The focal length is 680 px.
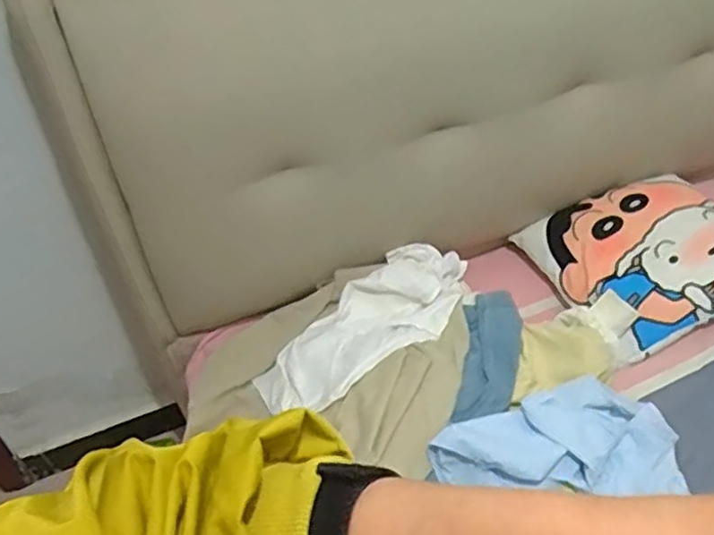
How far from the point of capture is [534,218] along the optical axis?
1429 millimetres

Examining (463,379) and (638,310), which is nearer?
(463,379)

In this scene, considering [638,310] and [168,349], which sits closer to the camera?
[638,310]

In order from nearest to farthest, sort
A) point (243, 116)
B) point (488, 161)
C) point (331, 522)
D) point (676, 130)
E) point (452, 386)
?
point (331, 522) < point (452, 386) < point (243, 116) < point (488, 161) < point (676, 130)

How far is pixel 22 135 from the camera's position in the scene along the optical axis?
44.77 inches

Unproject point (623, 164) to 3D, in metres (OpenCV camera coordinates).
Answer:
(0.575, -0.223, 1.443)

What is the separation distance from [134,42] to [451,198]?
0.622m

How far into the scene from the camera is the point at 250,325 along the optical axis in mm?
1289

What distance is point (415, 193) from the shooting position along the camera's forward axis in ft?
4.186

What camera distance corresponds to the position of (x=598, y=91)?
1291 millimetres

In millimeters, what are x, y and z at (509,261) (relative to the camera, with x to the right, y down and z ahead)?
(324, -12, 1427)

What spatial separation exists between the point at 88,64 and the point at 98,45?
44 millimetres

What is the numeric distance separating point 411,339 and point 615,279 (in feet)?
1.335

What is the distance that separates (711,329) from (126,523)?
1.192 meters

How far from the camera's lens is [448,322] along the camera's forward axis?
3.794 ft

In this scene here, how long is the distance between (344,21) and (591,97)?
0.510 metres

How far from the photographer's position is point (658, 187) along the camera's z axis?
1336 millimetres

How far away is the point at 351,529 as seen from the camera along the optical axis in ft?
0.839

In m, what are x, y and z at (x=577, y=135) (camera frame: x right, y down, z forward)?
(0.440, -0.264, 1.336)

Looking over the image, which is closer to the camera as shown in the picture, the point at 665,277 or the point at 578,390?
the point at 578,390

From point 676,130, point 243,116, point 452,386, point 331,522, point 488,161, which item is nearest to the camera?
point 331,522

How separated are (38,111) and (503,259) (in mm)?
919

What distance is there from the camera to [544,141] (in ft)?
4.327
